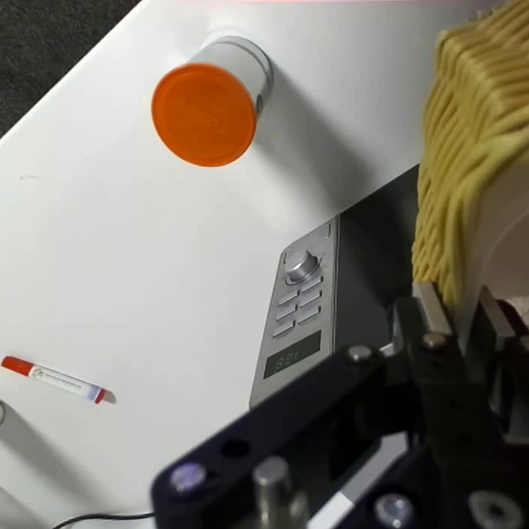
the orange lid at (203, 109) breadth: 8 centimetres
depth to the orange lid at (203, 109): 38 centimetres
